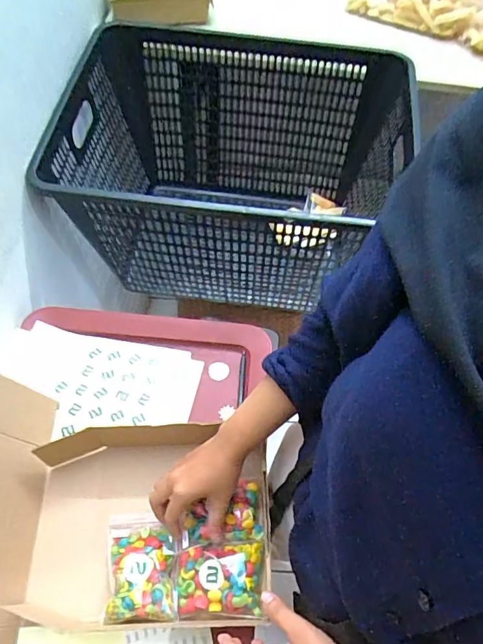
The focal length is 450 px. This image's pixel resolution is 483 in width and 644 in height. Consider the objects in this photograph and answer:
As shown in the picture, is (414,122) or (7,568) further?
(414,122)

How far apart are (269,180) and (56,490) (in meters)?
0.836

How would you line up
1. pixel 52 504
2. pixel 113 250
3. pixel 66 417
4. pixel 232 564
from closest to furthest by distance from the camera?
pixel 232 564, pixel 52 504, pixel 66 417, pixel 113 250

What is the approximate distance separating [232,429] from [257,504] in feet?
0.400

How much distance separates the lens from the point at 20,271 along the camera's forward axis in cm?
67.2

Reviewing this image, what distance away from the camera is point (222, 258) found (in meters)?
0.759

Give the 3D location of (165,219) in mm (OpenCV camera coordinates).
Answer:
(-111, -148, 685)

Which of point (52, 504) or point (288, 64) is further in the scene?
point (288, 64)

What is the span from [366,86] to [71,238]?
63.8 centimetres

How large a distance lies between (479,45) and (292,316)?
646 mm

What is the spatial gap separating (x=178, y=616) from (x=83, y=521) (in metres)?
0.169

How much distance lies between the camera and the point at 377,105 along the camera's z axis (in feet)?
3.169

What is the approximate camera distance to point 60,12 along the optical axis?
900 mm

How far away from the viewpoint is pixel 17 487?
52.9 cm

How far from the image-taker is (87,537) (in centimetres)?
53.6

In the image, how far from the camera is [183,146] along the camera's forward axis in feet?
3.493

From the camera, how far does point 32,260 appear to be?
0.789 metres

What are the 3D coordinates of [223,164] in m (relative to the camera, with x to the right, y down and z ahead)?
(-0.041, -0.361, 1.095)

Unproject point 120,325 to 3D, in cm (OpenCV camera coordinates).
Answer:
(-18.2, 0.7, 68.5)

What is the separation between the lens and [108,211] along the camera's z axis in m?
0.697

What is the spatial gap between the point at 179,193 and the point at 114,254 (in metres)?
0.356

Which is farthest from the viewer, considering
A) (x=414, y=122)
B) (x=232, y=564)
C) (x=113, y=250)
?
(x=414, y=122)
